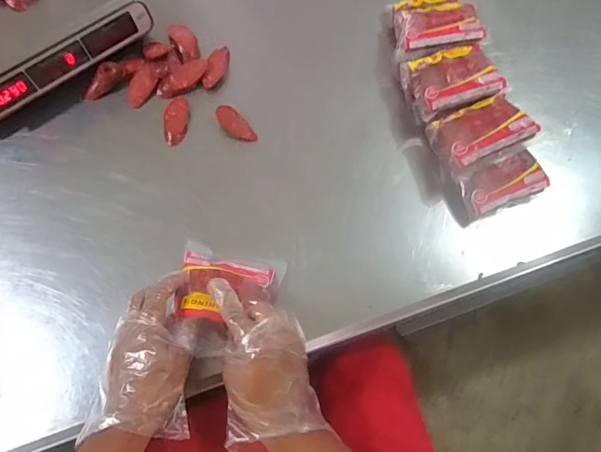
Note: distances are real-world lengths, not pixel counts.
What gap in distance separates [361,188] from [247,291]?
9.31 inches

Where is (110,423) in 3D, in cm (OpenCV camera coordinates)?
(-20.2, 21.0, 45.6)

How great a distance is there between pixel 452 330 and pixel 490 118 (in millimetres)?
887

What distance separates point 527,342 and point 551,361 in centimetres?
9.8

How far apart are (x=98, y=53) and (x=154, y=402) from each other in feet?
1.874

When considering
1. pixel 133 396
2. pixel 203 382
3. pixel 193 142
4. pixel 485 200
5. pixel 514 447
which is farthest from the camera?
pixel 514 447

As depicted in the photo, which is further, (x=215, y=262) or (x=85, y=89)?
(x=85, y=89)

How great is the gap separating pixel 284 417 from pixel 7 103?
63.9 centimetres

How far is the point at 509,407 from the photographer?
1.294m

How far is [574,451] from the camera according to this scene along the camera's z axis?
126.7cm

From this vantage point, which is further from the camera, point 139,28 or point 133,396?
point 139,28

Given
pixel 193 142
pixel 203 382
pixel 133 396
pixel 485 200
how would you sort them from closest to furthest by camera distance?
1. pixel 133 396
2. pixel 203 382
3. pixel 485 200
4. pixel 193 142

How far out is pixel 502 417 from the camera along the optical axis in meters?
1.285

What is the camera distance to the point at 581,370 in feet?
4.645

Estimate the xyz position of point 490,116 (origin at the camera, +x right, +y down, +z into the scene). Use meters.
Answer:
(0.280, -0.160, 0.632)

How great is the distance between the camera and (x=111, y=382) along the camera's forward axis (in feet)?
1.651

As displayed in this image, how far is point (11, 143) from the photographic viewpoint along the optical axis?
0.704 metres

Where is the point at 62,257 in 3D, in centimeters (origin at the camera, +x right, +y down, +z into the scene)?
(-35.1, 4.7, 63.3)

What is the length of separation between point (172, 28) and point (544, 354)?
1356mm

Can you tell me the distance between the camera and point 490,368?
131.1 cm

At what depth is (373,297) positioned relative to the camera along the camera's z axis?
614 millimetres

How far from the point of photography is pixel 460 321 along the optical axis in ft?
4.425

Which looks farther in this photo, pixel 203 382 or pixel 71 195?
pixel 71 195
